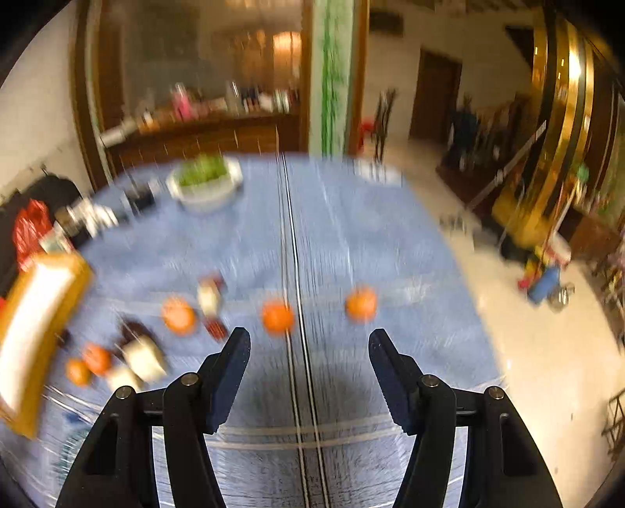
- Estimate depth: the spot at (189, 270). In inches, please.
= 12.0
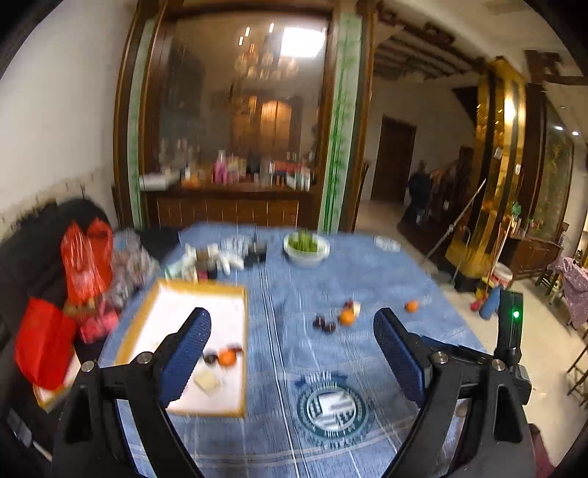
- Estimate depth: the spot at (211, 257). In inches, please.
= 23.1
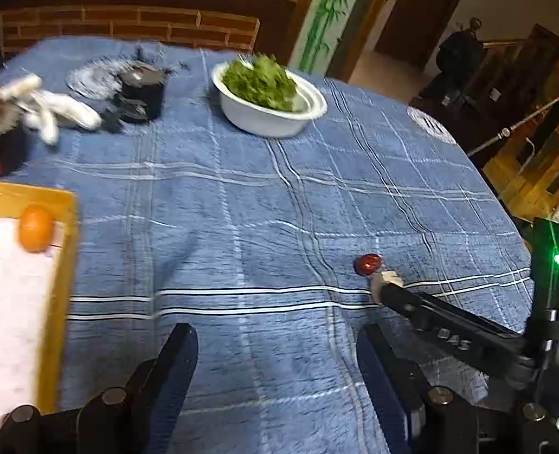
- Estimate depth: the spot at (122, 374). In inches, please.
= 7.1
